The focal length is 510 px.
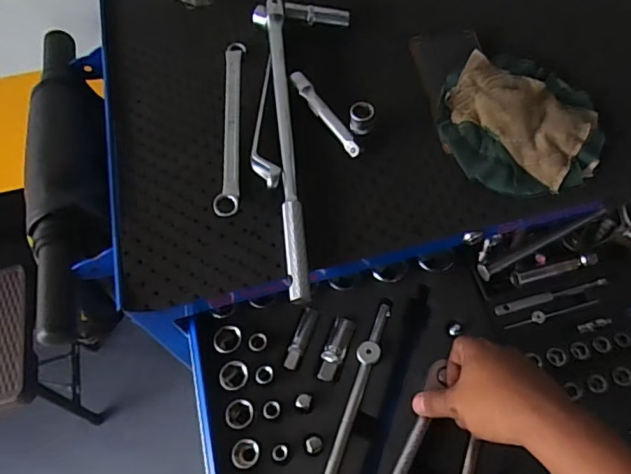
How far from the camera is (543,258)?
529 mm

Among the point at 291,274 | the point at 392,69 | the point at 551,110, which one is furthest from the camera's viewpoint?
the point at 392,69

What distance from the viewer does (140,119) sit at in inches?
22.22

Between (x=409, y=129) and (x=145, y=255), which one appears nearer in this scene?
(x=145, y=255)

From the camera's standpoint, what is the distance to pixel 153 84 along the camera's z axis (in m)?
0.588

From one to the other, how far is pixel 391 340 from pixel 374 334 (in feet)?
0.058

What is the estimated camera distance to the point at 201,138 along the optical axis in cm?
55.2

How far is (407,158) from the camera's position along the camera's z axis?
1.699 feet

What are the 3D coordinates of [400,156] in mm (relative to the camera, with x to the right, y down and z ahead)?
(88, -82, 518)

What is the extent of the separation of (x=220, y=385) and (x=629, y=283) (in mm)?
432

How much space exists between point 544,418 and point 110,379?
1.163 metres

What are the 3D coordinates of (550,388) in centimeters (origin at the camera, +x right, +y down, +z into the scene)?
(17.2, 11.0, 36.3)

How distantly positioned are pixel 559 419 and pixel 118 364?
1.165m

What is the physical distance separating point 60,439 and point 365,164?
109.4 cm

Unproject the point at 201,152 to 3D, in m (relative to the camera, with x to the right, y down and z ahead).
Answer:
(-0.120, -0.089, 0.545)

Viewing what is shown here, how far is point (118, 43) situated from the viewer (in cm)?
61.6

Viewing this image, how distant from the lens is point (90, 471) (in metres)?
1.227

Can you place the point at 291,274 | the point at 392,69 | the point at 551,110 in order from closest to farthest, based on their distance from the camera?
the point at 291,274, the point at 551,110, the point at 392,69

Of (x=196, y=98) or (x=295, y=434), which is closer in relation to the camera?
(x=295, y=434)

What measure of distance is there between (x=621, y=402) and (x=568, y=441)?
17.9 centimetres

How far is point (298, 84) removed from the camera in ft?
1.793

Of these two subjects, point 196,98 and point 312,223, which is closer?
point 312,223

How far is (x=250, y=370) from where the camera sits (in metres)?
0.492
